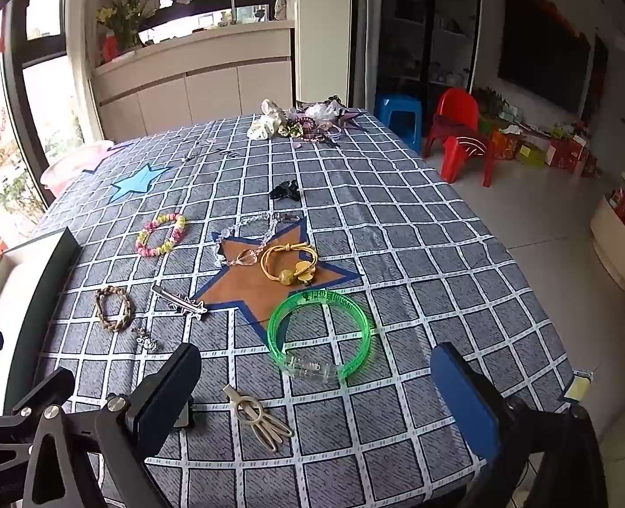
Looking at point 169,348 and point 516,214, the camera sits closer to point 169,348.
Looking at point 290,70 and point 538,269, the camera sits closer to point 538,269.
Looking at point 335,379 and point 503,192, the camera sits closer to point 335,379.
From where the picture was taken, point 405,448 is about 0.14 m away.
